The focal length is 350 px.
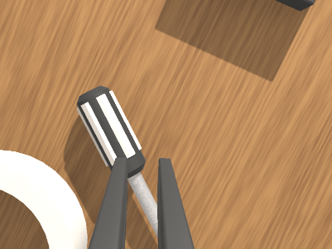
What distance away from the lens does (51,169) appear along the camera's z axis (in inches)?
8.01

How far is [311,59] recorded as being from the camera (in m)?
0.189

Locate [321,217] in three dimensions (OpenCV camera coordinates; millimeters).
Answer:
(84, 50, 202)

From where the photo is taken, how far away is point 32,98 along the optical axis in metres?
0.199

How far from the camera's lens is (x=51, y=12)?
0.191 m

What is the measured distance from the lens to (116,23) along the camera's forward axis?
7.50 inches

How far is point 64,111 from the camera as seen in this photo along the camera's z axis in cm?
19.9

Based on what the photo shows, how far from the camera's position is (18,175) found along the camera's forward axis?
181 millimetres

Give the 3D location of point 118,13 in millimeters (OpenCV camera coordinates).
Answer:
(-26, -61, 190)

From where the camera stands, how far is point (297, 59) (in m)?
0.189

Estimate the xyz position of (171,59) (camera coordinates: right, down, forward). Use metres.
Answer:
(0.003, -0.036, 0.192)

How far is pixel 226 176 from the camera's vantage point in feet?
0.659
